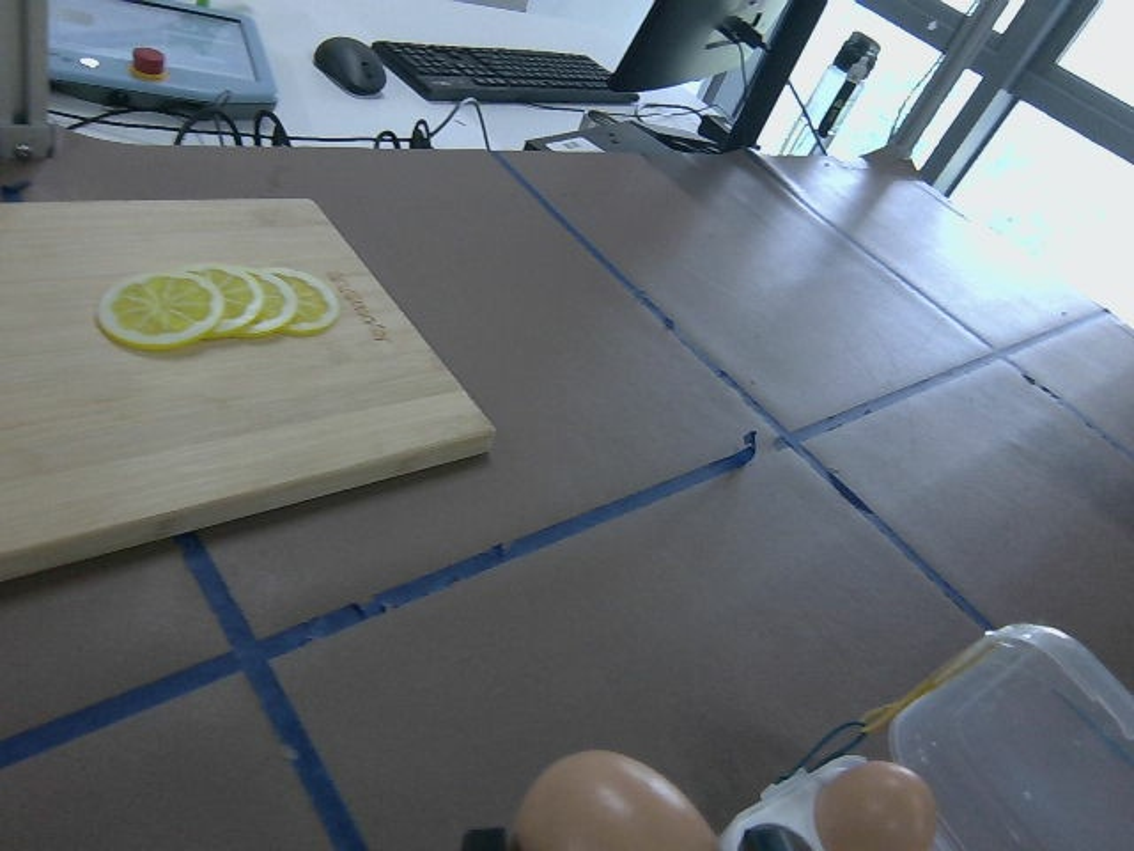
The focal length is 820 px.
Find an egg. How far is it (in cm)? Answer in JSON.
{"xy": [596, 798], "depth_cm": 16.5}
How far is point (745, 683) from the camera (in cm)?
40.5
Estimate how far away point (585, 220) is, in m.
0.779
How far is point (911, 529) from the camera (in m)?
0.570
